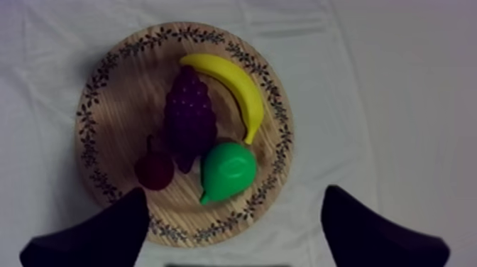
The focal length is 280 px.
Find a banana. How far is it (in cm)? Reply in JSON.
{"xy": [209, 64], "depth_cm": 34.1}
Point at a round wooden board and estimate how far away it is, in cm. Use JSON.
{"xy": [120, 115], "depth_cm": 31.5}
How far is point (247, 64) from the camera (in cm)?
38.3
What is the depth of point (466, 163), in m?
0.365
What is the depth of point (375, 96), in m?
0.480
